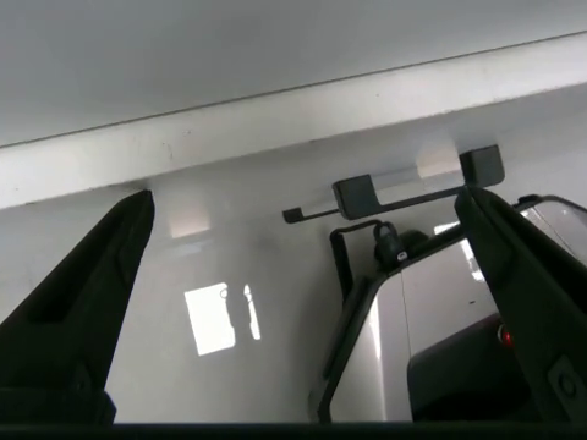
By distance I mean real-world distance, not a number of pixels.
* **point-to-point distance the spot at pixel (360, 193)–the spot at pixel (335, 372):** 0.299 m
* **the spot at pixel (335, 372) depth:** 0.454 m
* **Euclidean the spot at pixel (333, 296)–the spot at pixel (394, 379):** 0.176 m
* **lens-to-spot at pixel (360, 193) distance:** 0.220 m
* **the spot at pixel (394, 379) observed depth:** 0.439 m
* **the spot at pixel (296, 318) to the spot at pixel (206, 259) dist:** 0.158 m
* **the spot at pixel (390, 405) depth from viewpoint:** 0.434 m
* **distance from camera to the spot at pixel (296, 318):** 0.588 m
